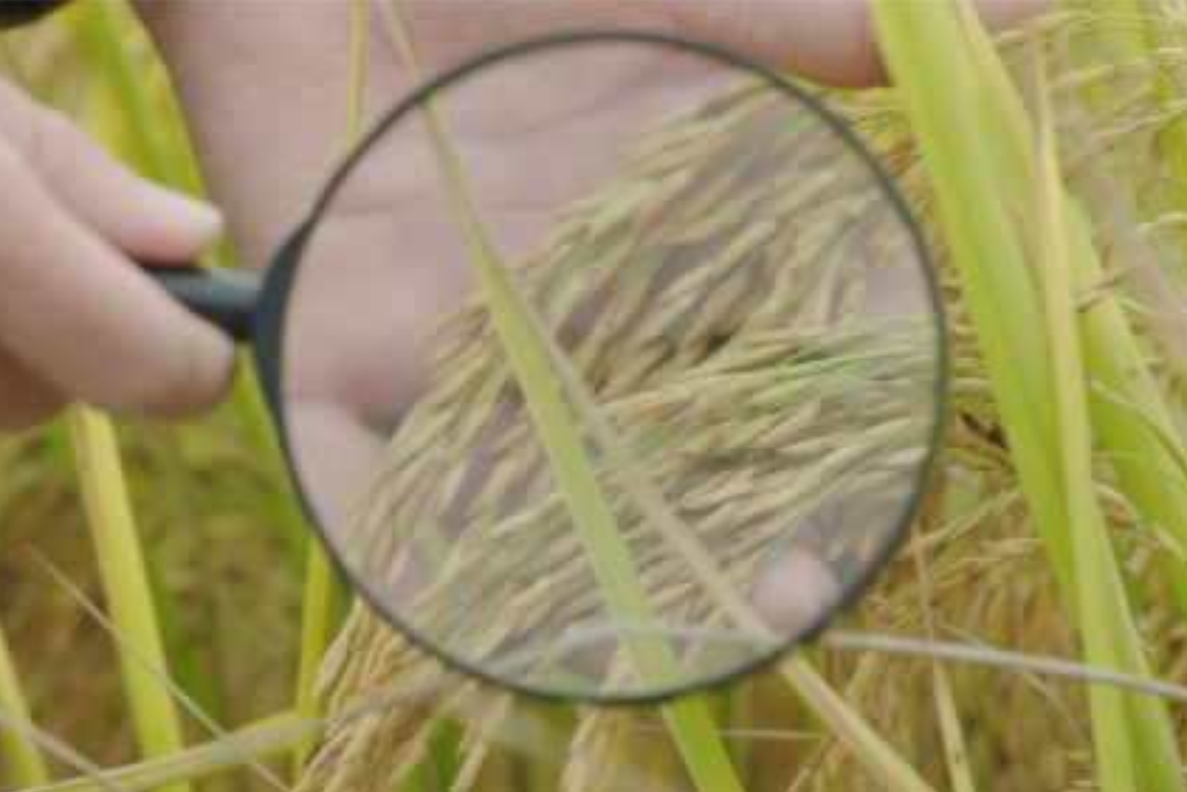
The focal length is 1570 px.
<question>Is the separation between point (x=125, y=311) and the camera under 10 centimetres?</question>
<answer>No.</answer>
<question>distance from camera to the magnifying glass at (x=649, y=336) in centimetres? Number only.</question>
<answer>20.8</answer>
<question>Estimate how far from the lens the black lens rim at (x=398, y=114) is. (in centimetres) Number only.</question>
<answer>20.0</answer>
<question>Please report the distance between the lens and point (x=40, y=305). (in centimetres) Number only.</question>
<answer>18.8</answer>
<question>From this vantage point, how far off is point (x=898, y=404) in centimetres? Number only.</question>
<answer>19.5</answer>
